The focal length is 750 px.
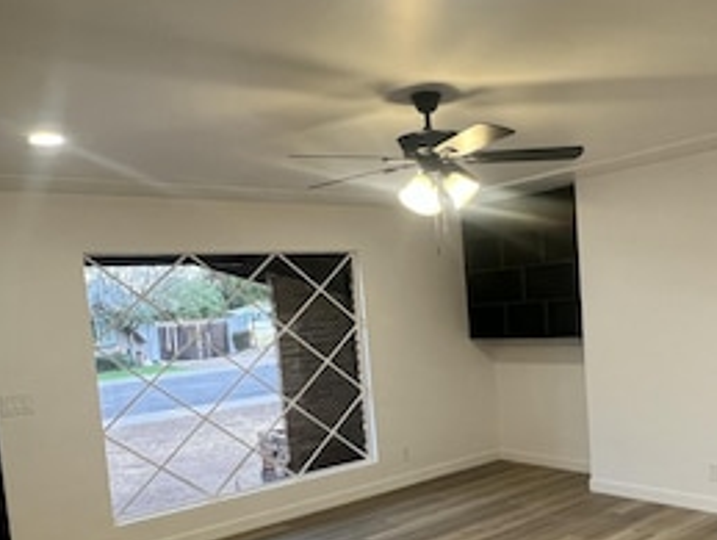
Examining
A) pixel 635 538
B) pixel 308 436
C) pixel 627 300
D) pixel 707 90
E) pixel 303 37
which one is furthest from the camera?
pixel 308 436

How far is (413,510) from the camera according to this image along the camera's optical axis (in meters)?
5.48

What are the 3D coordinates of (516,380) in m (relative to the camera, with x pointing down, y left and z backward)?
(1.05, -1.51, -6.79)

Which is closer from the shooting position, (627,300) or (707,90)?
(707,90)

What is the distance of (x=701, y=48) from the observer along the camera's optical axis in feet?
9.05

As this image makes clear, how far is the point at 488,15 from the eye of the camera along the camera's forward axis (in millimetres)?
2461

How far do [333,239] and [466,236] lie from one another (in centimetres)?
134

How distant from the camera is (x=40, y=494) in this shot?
486 cm

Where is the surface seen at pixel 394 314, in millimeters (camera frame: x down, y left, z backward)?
(414, -357, -6462)

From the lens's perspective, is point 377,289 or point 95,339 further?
point 377,289

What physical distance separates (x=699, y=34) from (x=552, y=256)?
349 centimetres

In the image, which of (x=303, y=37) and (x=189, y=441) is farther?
(x=189, y=441)

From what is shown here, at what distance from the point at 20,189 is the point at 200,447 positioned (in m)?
2.21

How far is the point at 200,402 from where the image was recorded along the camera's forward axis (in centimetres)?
588

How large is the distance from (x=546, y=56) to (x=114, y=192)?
3.28 metres

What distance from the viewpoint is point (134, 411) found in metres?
5.53

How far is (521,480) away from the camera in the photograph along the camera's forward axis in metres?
6.05

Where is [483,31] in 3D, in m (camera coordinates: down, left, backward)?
(-0.77, -0.44, -2.60)

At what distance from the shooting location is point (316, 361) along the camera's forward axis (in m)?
6.30

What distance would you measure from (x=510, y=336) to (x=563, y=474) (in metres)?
1.29

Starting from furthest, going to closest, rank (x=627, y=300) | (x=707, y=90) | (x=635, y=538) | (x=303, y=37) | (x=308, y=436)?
1. (x=308, y=436)
2. (x=627, y=300)
3. (x=635, y=538)
4. (x=707, y=90)
5. (x=303, y=37)

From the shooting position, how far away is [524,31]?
8.54 ft

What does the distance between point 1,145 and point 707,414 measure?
426 cm
